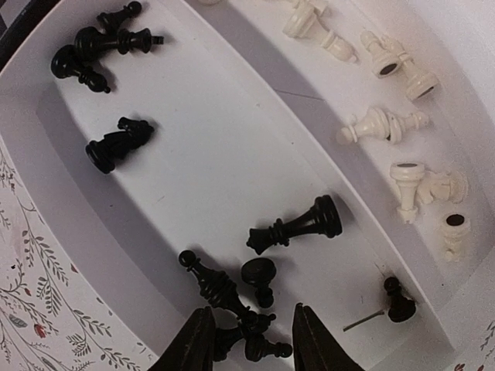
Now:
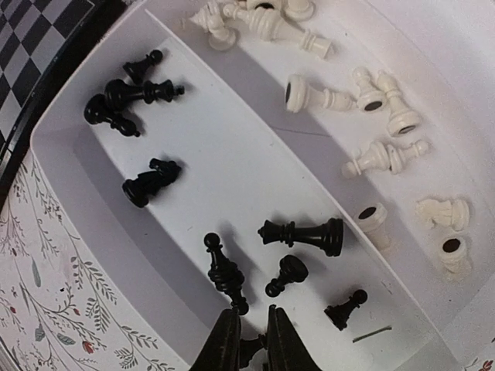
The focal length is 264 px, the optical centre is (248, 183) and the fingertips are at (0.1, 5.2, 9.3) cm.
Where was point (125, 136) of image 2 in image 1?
[93, 91]
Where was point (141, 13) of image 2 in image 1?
out of view
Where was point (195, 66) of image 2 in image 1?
[177, 18]
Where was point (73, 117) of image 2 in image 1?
[38, 73]
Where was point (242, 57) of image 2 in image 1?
[230, 13]
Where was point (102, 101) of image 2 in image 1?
[71, 52]
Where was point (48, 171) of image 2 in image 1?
[5, 134]
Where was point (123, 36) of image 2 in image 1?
out of view
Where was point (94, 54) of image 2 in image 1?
[66, 0]
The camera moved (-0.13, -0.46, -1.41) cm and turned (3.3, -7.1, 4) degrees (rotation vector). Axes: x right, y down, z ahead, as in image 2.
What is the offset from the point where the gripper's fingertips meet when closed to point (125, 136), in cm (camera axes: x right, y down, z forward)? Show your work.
Same point in image 1: (93, 91)
Lens distortion: noticeable, but triangulation still works here
Corrected for the turn = (93, 91) rotated by (-3.3, 7.1, -4) degrees = (131, 122)
Parallax in y = 122 - 136 = -14 px
Pixels from centre = 122 - 183 = -61 px
Depth = (focal length * move down - pixels from centre * move ahead) / parallax = (264 * (-0.46) - (-61) * (-1.41)) / (-14) = (-121.44 - 86.01) / (-14) = -207.45 / (-14) = 14.8 cm
Right of the camera: about -7.6 cm
Down from the camera: about -2.9 cm
Offset = (right, down, depth) - fingertips = (-7.6, -2.9, 14.8) - (0.1, 5.2, 9.3) = (-7.7, -8.1, 5.5) cm
Is that point where the fingertips would close? no
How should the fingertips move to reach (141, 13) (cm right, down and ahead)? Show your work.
Same point in image 1: out of view, so can't triangulate
Depth by eye: about 11.2 cm
Right of the camera: about -5.7 cm
Down from the camera: about -9.0 cm
Offset = (right, down, depth) - fingertips = (-5.7, -9.0, 11.2) - (0.1, 5.2, 9.3) = (-5.8, -14.2, 1.9) cm
Is that point where the fingertips would close? no
